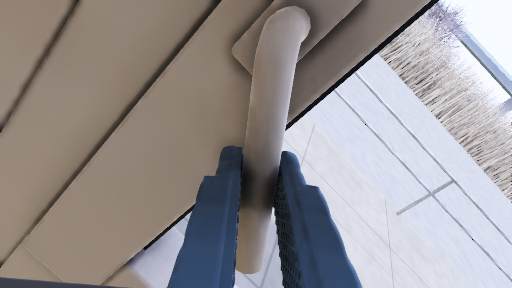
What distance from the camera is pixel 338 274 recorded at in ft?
0.339

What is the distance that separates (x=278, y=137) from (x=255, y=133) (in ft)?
0.035

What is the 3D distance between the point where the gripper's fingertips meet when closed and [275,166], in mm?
35

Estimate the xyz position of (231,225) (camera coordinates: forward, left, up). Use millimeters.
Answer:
(123, 8, -27)

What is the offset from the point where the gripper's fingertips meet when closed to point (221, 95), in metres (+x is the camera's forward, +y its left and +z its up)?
(0.013, 0.021, 0.043)

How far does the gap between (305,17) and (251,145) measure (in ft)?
0.212

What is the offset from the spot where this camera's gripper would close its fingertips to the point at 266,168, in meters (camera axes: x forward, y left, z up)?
(-0.036, -0.004, 0.002)

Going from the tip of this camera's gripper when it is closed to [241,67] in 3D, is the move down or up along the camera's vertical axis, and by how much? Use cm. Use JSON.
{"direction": "up", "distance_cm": 5.7}

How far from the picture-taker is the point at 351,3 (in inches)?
6.87

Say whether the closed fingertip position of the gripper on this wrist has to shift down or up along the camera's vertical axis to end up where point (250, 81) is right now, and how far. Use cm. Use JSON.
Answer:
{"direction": "up", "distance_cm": 5.0}

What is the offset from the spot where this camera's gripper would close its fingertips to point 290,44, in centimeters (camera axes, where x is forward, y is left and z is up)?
(-5.6, -1.3, 5.4)

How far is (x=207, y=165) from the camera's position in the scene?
244 mm

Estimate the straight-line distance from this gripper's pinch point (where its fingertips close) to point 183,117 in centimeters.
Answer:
6.1

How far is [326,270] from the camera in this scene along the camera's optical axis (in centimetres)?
10.4

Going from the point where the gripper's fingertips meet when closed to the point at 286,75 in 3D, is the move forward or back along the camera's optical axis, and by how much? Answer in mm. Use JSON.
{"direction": "back", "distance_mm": 54}

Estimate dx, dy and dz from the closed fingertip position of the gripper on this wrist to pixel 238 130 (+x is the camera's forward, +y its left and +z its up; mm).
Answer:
(20, 12, 22)

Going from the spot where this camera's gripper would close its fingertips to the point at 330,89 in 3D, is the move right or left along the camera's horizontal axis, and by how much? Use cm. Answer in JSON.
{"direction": "right", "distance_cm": 4.5}

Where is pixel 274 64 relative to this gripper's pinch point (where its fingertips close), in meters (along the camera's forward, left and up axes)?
(-0.057, -0.007, 0.046)

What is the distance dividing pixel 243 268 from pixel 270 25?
125 mm

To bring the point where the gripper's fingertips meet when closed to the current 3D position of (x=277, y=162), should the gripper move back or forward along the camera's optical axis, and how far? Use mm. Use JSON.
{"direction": "back", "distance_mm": 33}
